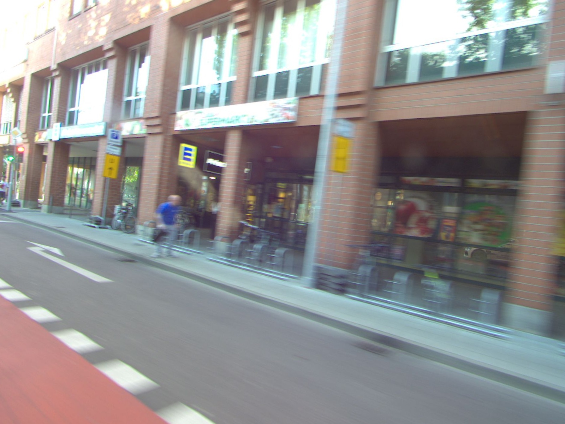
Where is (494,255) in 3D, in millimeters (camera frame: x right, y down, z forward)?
(7250, 1455, 12108)

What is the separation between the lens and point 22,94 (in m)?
22.5

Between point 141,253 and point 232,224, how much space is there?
104 inches

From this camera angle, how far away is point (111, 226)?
14662 mm

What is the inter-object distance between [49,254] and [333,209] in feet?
22.1

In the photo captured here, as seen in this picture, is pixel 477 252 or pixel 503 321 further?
pixel 477 252

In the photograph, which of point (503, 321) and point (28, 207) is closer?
point (503, 321)

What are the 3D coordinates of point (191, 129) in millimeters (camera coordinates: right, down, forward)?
(-3012, -2605, 11441)

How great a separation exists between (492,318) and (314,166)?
8511mm

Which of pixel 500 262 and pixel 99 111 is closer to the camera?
pixel 500 262

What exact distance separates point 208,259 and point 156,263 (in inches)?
58.3

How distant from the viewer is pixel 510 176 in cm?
970

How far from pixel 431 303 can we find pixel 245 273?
4.09 m

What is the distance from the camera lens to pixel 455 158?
34.5ft

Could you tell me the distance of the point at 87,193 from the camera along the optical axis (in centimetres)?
2402

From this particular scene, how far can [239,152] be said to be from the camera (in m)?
10.3

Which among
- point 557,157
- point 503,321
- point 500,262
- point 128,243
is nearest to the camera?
point 557,157

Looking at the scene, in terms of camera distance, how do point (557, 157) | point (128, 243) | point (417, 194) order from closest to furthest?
point (557, 157)
point (128, 243)
point (417, 194)

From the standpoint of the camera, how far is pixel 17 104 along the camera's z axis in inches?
893

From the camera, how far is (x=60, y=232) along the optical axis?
1178 centimetres

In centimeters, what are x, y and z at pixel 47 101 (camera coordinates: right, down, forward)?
(-1364, -617, 2002)

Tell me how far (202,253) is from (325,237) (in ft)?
13.3

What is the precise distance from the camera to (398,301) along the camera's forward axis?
21.9ft
